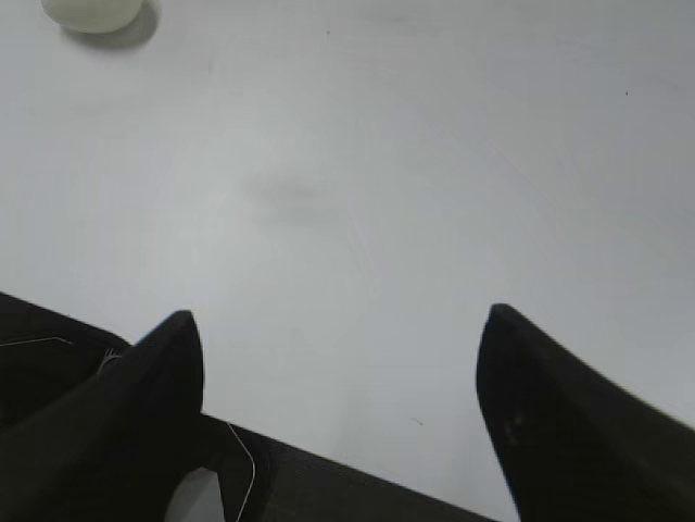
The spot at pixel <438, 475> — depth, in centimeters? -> 28.8 centimeters
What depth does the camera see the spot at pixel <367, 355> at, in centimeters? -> 30.4 centimeters
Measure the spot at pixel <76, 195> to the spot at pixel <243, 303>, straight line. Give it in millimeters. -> 120 millimeters
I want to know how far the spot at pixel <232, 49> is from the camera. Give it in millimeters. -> 348 millimeters
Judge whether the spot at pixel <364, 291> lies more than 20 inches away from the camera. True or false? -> false
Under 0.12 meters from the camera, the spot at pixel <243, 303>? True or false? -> false
